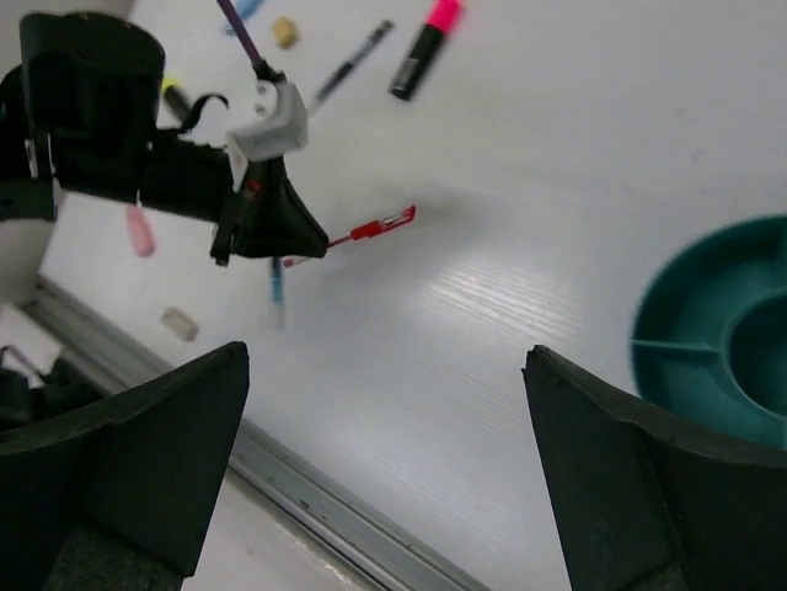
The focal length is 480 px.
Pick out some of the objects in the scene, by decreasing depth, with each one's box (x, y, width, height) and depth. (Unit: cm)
- beige eraser: [161, 308, 38, 34]; 58.6 cm
- beige eraser: [272, 17, 27, 32]; 56.3 cm
- pink highlighter: [390, 0, 72, 101]; 46.1 cm
- green divided tray: [632, 217, 155, 232]; 31.2 cm

